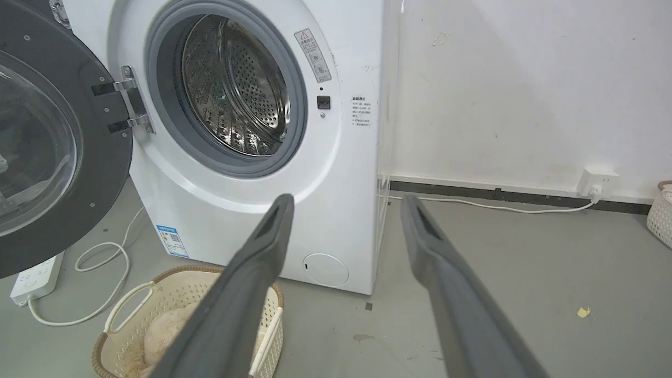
So how far away from us is the point at (325,86) in this picture? Report lengths in millimeters.
about 440 mm
What's the depth to the point at (571,176)? Report lengths in millimeters.
about 883 mm
I want to know how far the point at (618,361) is from the point at (281,250). Report lengths in millimeters.
about 791 mm
Quick one: the point at (407,158) or the point at (618,361), which is farther out from the camera?
the point at (407,158)
Which sits further from the lens, the point at (294,334) or the point at (281,250)?
the point at (294,334)
Estimate the camera's range to the point at (400,98). Report lengths in millimeters.
about 901 mm
how far is the point at (294,334) from the point at (407,158) in real life
Report lengths in millimeters.
about 701 mm
